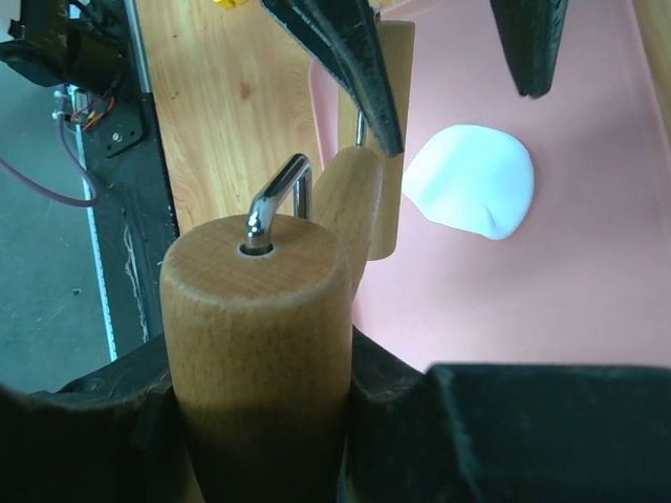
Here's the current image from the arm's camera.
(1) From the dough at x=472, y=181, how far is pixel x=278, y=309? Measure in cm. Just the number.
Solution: 29
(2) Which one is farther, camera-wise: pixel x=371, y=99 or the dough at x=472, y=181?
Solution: dough at x=472, y=181
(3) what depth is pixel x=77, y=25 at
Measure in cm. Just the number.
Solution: 44
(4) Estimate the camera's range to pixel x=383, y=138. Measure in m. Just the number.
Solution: 0.15
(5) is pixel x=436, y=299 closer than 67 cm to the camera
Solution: Yep.
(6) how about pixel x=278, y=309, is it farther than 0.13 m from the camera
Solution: Nope.
